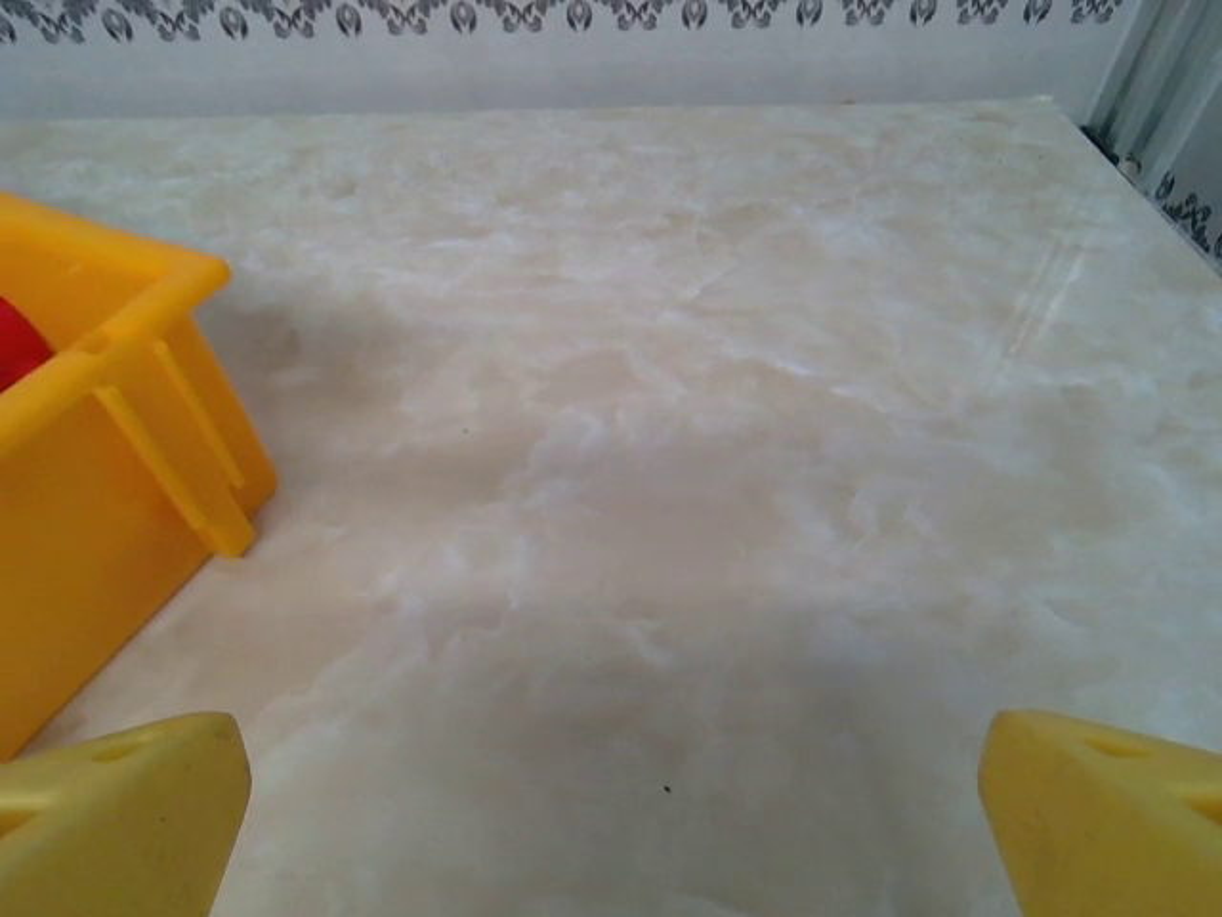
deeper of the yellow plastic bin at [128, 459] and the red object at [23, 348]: The red object
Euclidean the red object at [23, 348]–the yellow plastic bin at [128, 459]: 84 millimetres
